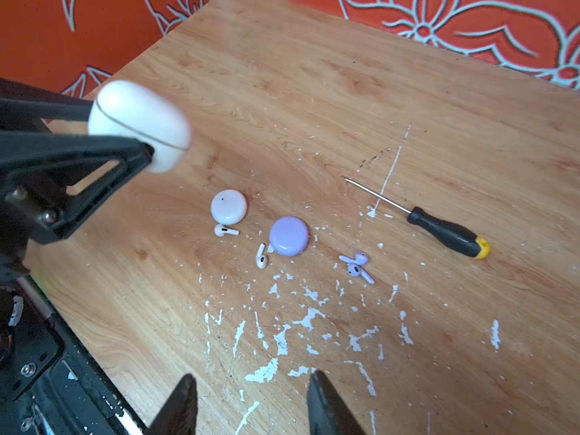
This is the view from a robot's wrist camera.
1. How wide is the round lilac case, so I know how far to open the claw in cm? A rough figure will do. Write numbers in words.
Five centimetres.
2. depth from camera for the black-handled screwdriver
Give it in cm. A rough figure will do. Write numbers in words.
Thirty-one centimetres.
